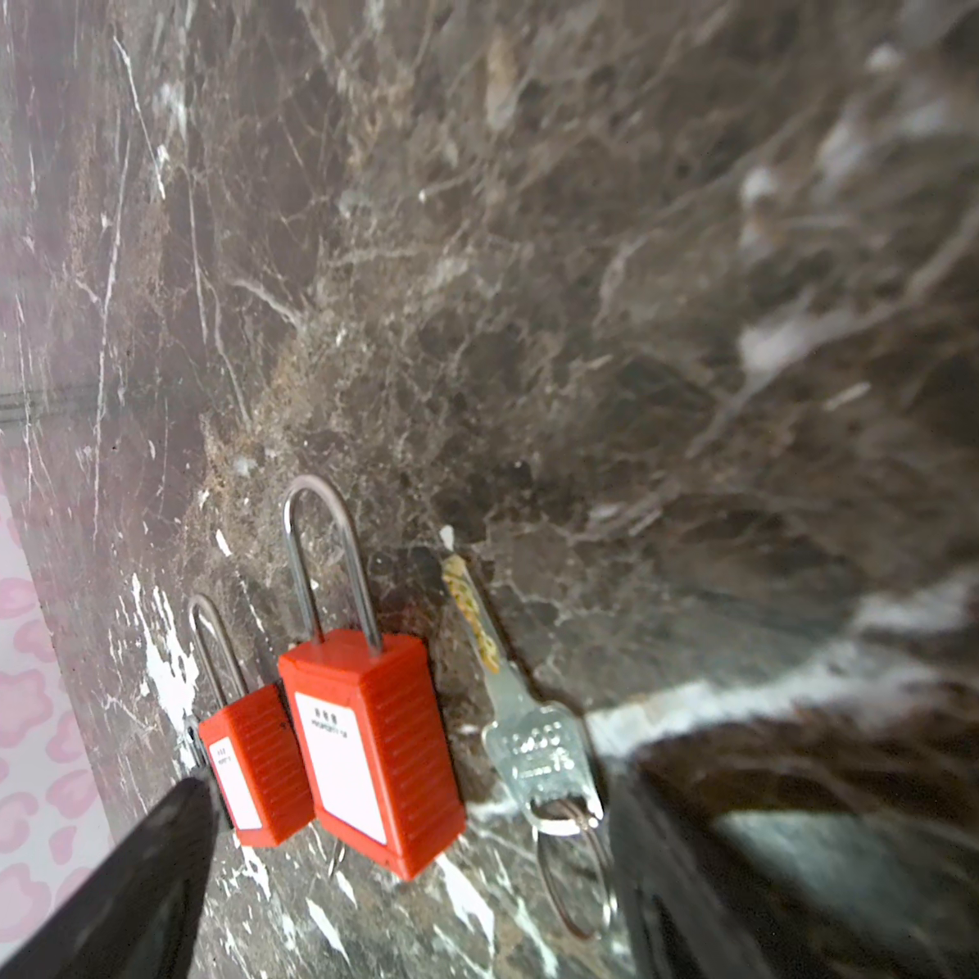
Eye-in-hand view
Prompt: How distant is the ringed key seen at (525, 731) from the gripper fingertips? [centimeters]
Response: approx. 3.1 centimetres

